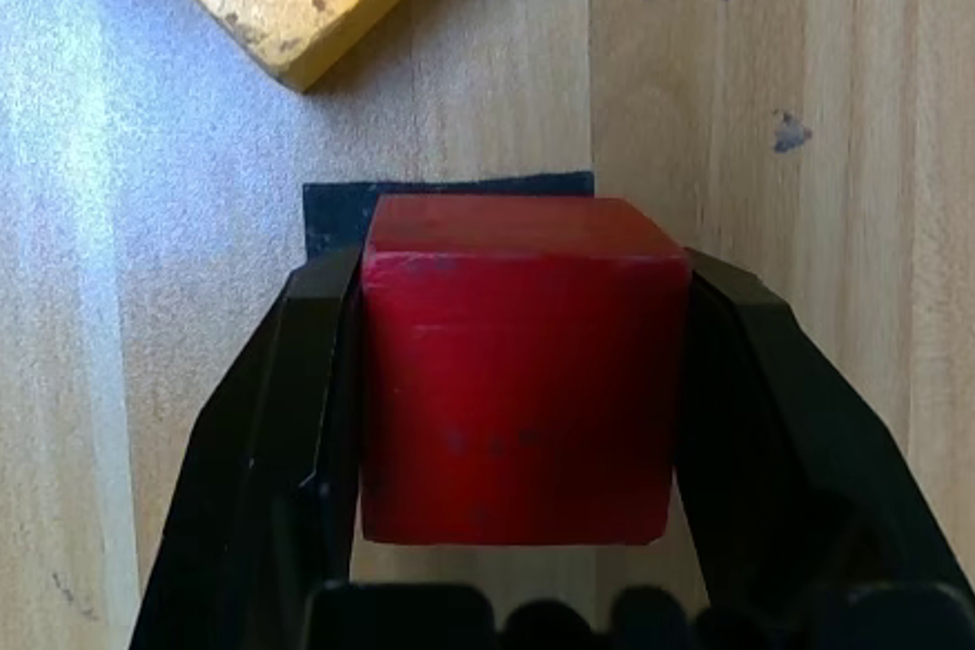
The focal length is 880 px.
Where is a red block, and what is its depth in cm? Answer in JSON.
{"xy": [524, 317], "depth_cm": 11.0}
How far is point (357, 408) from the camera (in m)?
0.110
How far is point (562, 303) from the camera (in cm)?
10.9
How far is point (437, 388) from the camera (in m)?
0.112
